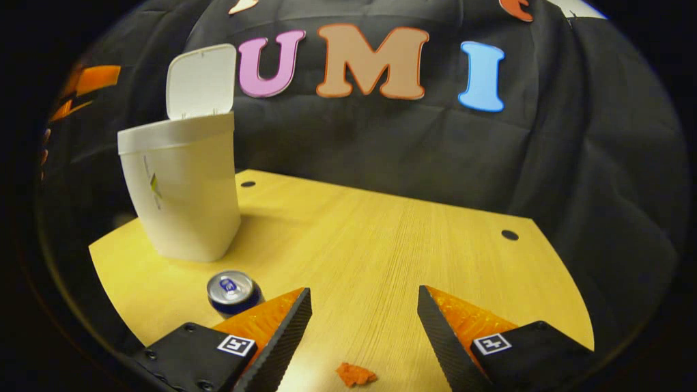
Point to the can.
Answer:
(231, 291)

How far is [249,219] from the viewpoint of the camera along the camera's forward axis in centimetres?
48.9

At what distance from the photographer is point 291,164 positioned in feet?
2.77

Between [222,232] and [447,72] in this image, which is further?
[447,72]

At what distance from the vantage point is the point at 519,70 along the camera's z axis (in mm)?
473

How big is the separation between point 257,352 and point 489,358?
94mm

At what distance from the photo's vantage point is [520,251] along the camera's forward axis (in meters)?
0.40

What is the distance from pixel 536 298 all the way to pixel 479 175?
504 millimetres

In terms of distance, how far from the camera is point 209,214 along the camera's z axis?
1.054 ft

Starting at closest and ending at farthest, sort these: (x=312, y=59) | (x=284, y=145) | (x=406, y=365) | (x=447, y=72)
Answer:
(x=406, y=365)
(x=447, y=72)
(x=312, y=59)
(x=284, y=145)

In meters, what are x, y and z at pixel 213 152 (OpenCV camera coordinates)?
(-0.219, -0.084, 0.313)

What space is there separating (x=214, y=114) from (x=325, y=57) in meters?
0.55

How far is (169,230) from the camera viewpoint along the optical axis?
0.969 ft

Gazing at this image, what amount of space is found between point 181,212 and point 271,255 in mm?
181

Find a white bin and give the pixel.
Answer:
(181, 193)

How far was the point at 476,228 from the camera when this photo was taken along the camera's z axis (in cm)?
50.0

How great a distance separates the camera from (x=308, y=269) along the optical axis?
1.126 feet

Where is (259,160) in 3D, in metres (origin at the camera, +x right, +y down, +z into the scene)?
(-0.367, -0.170, 0.874)

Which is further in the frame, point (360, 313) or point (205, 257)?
point (205, 257)
